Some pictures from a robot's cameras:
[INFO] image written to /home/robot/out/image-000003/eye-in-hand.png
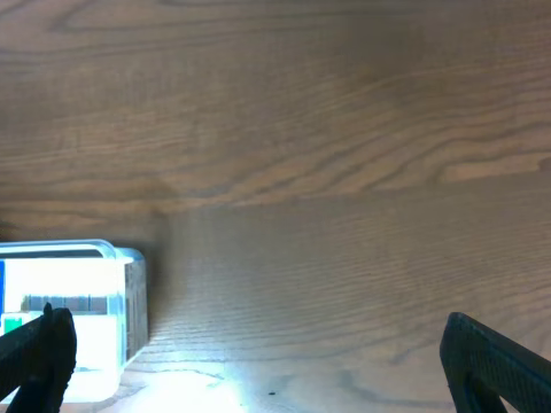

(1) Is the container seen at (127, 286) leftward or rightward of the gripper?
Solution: Left.
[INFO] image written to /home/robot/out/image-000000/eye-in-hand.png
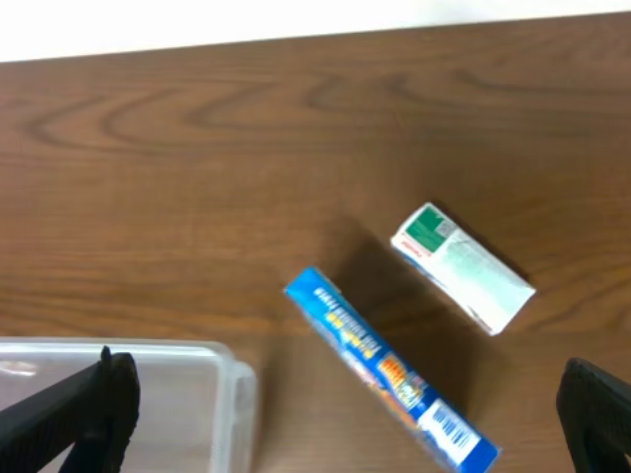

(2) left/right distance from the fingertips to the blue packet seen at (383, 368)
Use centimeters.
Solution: 2.2 cm to the right.
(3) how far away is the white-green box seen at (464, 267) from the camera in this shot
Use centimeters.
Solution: Around 36.2 cm.
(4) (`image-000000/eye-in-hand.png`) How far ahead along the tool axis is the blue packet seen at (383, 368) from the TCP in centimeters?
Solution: Around 14.1 cm.
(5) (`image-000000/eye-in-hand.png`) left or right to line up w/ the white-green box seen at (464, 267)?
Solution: Right.
